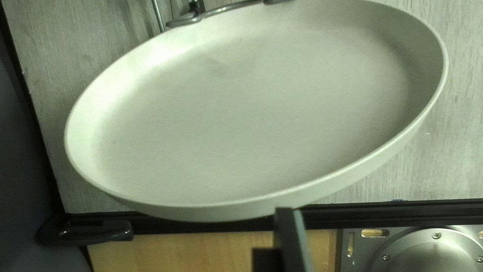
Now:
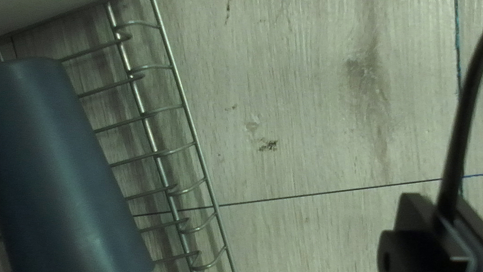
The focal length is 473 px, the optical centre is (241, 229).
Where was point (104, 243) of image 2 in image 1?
out of view
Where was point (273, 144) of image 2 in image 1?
out of view
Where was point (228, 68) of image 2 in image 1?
out of view
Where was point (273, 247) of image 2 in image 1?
out of view
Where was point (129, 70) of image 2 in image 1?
out of view
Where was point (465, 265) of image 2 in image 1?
on the gripper
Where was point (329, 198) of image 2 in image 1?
out of view
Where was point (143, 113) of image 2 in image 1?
out of view
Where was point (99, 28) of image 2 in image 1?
out of view
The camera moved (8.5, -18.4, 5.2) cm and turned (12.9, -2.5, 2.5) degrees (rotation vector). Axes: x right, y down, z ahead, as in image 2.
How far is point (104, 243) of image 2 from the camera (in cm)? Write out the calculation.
Same point in image 1: out of view, so can't triangulate
Depth by eye ≈ 29.6 cm
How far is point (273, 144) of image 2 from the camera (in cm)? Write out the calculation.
Same point in image 1: out of view, so can't triangulate
Depth by eye ≈ 34.0 cm
